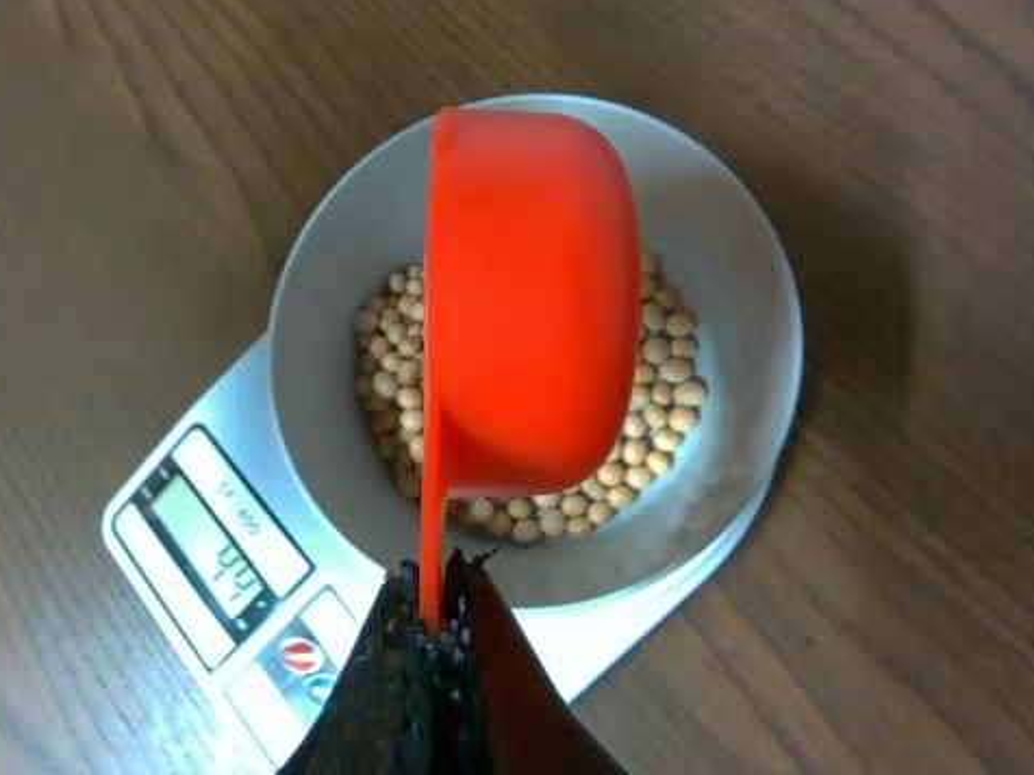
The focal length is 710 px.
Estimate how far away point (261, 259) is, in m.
0.276
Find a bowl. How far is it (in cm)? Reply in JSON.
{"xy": [707, 229], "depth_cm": 16.4}
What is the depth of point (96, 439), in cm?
28.3
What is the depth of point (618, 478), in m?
0.185
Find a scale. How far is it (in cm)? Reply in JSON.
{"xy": [257, 587], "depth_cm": 23.4}
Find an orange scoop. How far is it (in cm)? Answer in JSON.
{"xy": [533, 265], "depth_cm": 9.3}
